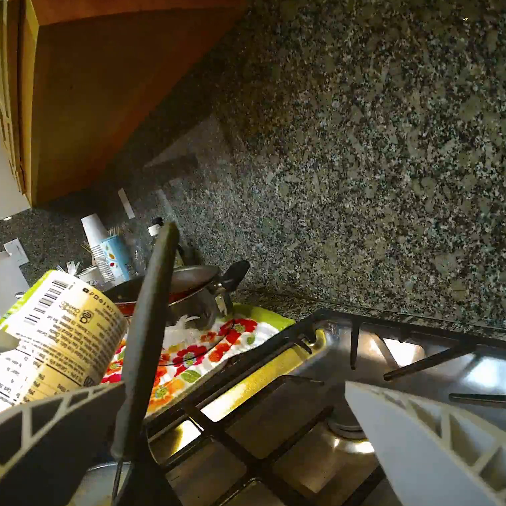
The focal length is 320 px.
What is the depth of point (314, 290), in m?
0.565
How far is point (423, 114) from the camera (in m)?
0.297
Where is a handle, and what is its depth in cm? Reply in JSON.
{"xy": [147, 341], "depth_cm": 15.6}
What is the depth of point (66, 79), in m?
0.413
